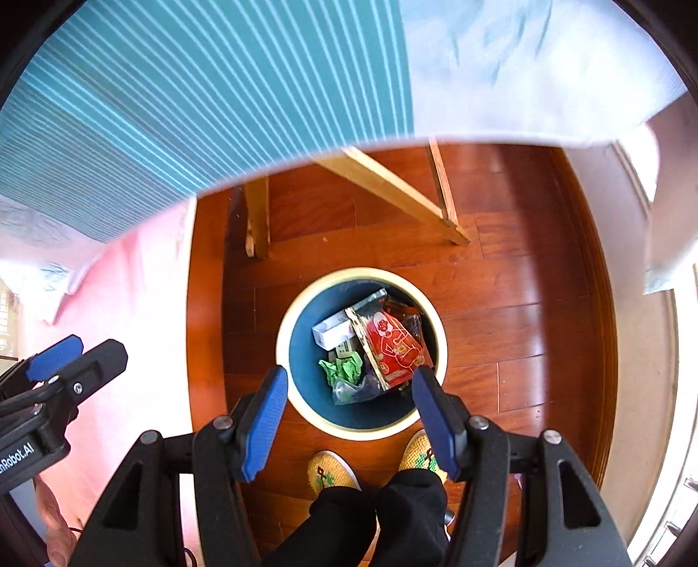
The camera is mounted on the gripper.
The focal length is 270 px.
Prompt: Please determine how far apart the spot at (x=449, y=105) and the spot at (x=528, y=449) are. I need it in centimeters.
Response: Just about 12.5 cm.

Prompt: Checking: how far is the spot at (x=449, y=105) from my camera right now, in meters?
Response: 0.074 m or so.

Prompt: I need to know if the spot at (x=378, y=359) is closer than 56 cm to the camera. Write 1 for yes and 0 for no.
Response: 1

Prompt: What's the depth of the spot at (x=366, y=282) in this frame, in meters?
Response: That's 0.398 m.

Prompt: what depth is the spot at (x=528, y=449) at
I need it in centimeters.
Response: Around 6.4 cm.

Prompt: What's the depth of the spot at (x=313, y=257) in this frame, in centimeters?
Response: Somewhere near 65.9 cm.

